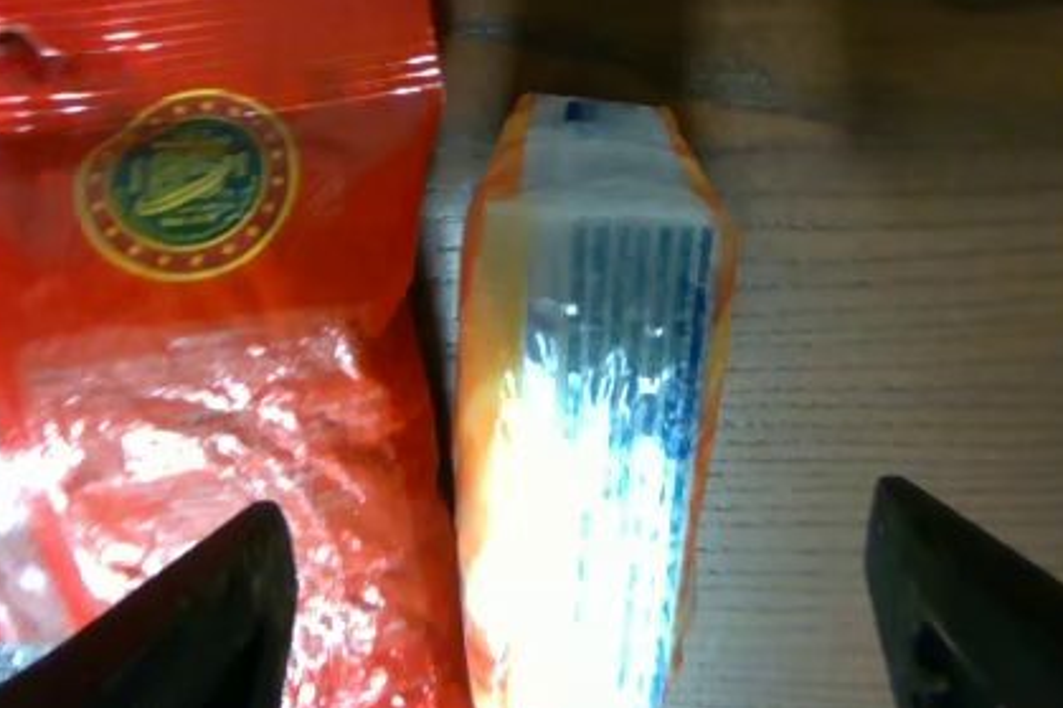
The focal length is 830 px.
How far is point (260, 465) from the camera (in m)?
0.117
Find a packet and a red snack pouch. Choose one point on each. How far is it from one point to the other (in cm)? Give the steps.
Packet: pixel (599, 257), depth ≈ 8.4 cm
Red snack pouch: pixel (87, 255), depth ≈ 11.0 cm
Difference across the image ≈ 6.8 cm
Depth difference = 11.0 − 8.4 = 2.6 cm
Total distance = √(difference across the image² + depth difference²) = √(6.8² + 2.6²) = 7.3 cm
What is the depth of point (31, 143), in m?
0.115
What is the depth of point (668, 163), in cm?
9.8
